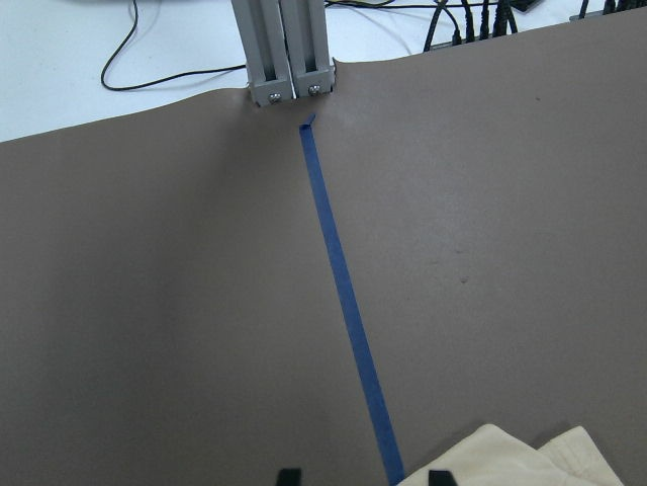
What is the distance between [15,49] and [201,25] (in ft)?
0.84

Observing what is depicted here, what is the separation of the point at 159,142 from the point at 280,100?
0.341 feet

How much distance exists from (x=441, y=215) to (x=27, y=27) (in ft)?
2.17

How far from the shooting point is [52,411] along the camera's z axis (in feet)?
0.91

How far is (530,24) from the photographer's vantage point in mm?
571

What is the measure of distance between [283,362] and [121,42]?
1.762 feet

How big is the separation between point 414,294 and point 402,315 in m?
0.02

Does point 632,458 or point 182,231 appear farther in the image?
point 182,231

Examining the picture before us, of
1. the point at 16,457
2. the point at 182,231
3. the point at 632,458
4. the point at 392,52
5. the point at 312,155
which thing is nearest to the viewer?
the point at 632,458

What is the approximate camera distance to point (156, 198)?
350mm

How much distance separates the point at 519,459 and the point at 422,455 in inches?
1.96

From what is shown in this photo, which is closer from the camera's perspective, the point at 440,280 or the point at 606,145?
the point at 440,280

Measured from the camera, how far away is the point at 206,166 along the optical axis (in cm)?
36.2

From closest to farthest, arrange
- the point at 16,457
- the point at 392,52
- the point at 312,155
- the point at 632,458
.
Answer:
the point at 632,458 → the point at 16,457 → the point at 312,155 → the point at 392,52

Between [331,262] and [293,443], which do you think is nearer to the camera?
[293,443]

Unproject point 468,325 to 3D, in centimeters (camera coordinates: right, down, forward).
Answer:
(8.7, 5.1, 28.2)

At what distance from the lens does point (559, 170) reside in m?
0.33

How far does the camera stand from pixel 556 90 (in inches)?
14.61

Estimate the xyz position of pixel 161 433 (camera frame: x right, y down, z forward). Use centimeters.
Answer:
(-9.3, 10.9, 26.6)

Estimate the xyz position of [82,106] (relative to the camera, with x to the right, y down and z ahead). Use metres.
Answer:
(-0.292, -0.162, 0.562)

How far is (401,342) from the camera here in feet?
0.92

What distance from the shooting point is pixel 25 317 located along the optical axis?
31.0 cm

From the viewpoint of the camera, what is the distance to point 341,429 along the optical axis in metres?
0.26
